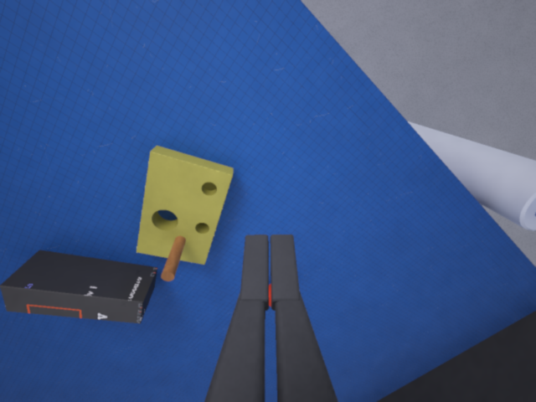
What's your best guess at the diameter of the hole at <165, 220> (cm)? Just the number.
2.9

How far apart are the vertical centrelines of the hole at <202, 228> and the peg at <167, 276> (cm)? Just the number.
3.2

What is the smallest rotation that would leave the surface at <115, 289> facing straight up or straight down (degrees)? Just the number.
90

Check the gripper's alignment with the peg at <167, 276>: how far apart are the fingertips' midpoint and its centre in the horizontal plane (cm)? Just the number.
15.1

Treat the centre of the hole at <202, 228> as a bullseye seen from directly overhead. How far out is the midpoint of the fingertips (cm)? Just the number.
12.3

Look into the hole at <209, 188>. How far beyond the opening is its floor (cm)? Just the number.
1.3

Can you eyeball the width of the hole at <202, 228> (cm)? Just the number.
1.6

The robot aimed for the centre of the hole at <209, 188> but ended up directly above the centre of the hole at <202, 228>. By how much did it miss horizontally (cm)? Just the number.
5.3

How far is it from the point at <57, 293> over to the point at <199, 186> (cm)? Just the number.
19.6

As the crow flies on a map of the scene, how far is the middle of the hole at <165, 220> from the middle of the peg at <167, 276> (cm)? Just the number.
3.2

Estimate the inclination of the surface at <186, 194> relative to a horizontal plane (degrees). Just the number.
0

